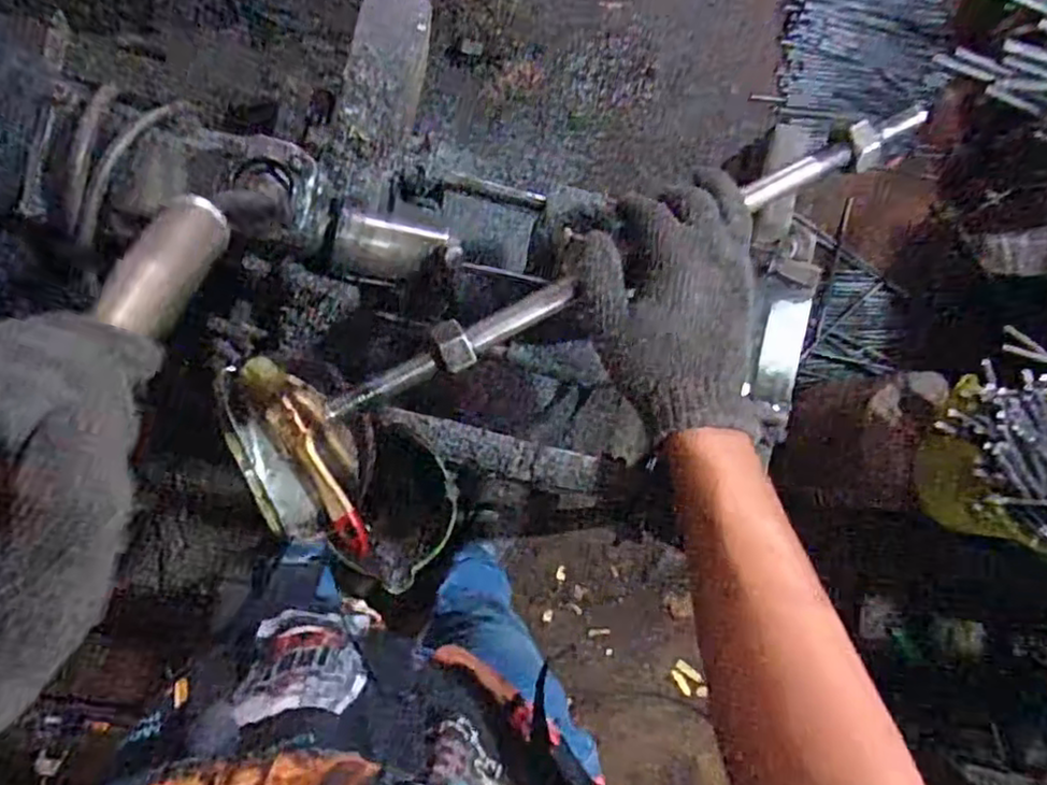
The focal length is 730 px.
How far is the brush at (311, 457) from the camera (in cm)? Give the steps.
Edges: (244, 362), (369, 551)
Actual size across the view ≈ 18.2 cm
Size in pixels = √((369 − 244)² + (551 − 362)²) = 227 px
Distance = focal length × actual size / size in pixels = 730 × 18.2 / 227 = 58.5 cm
